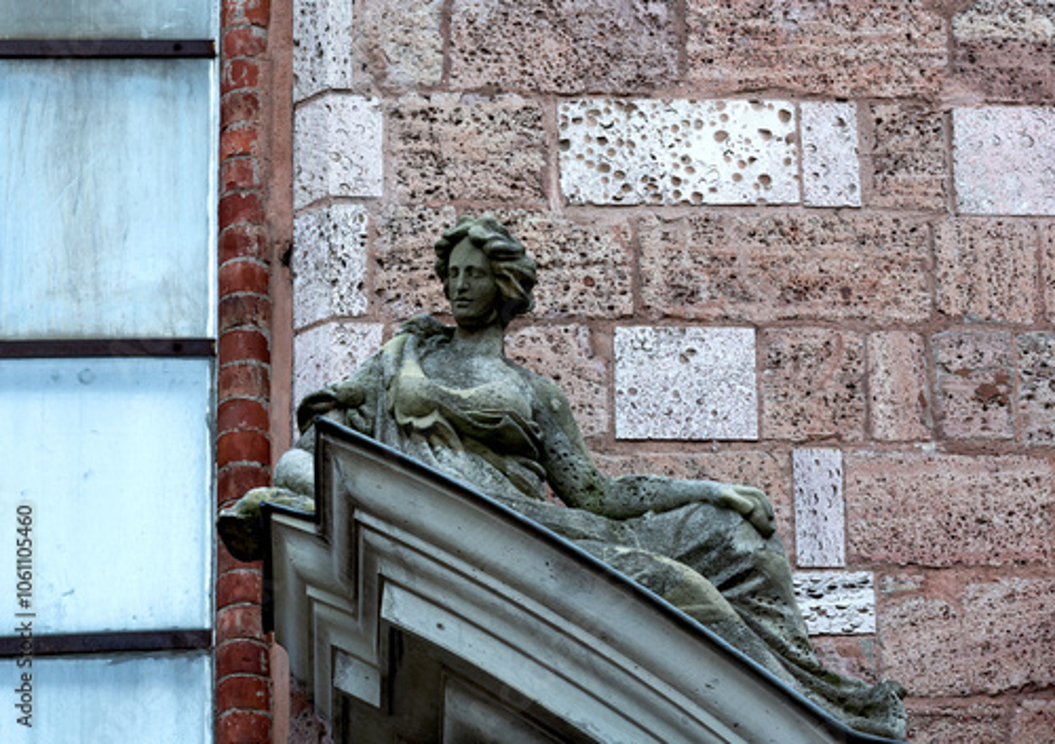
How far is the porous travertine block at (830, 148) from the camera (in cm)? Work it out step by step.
Endpoints: (828, 102), (832, 206)
True span: about 25.7 cm
Apparent span = sqrt((832 - 828)^2 + (206 - 102)^2) = 104 px
Focal length: about 4530 px
Distance = focal length * true span / apparent span = 4530 * 25.7 / 104 = 1119.4 cm
